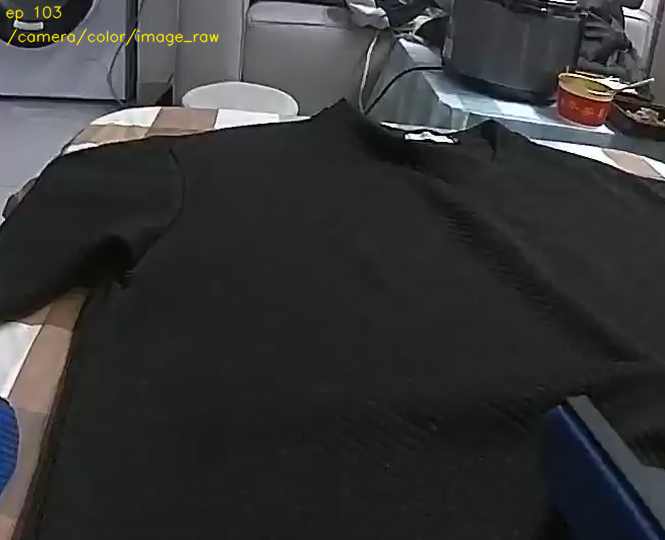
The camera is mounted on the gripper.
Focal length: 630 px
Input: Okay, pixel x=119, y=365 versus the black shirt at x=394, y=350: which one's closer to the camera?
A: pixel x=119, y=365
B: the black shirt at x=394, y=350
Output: A
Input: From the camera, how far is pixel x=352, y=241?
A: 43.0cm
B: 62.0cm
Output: B
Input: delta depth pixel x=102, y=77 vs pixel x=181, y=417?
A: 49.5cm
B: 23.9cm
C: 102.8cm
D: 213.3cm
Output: D
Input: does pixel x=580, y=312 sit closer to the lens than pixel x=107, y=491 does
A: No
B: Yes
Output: A
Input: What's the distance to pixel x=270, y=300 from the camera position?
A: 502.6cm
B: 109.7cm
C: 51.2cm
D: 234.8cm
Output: C
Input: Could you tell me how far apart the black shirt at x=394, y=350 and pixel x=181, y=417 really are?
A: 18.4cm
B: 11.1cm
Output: A
